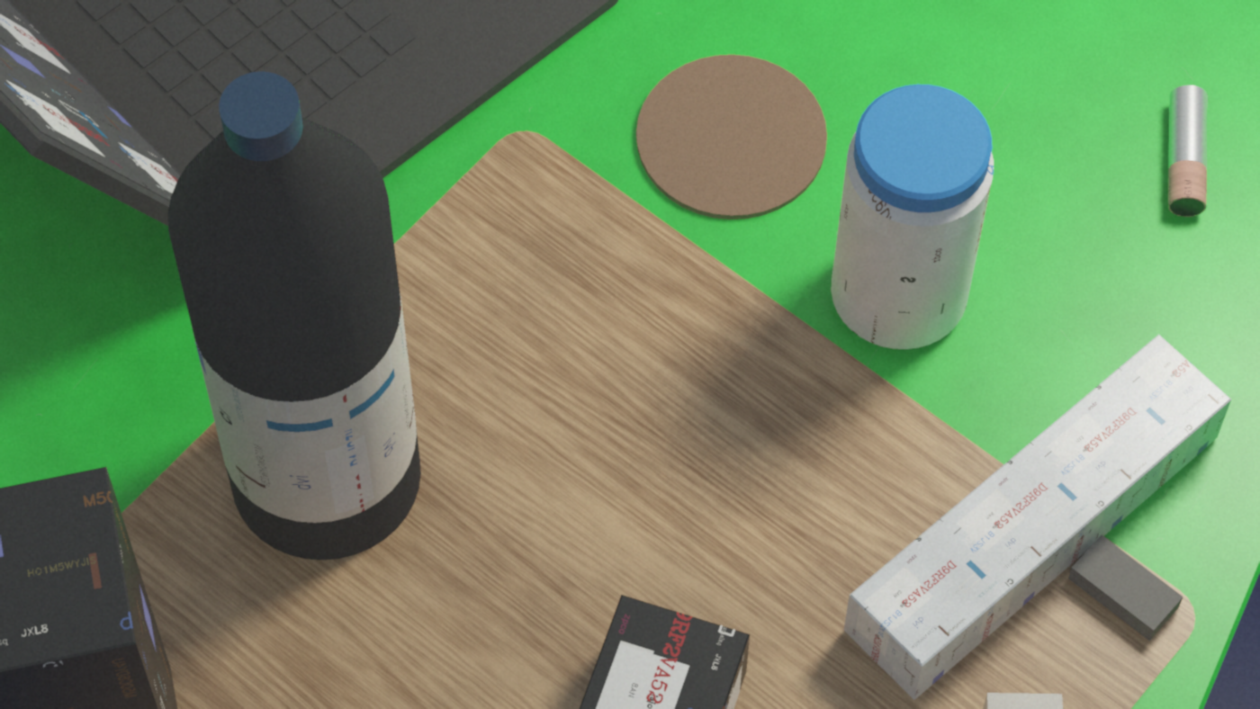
How much distance separates the camera from the coaster at (732, 137)? 1.53 m
What's the range from the camera to point (399, 183)? 1.52 m
Estimate the distance that separates the jar at (912, 216) and the battery at (1187, 151). 0.20 m
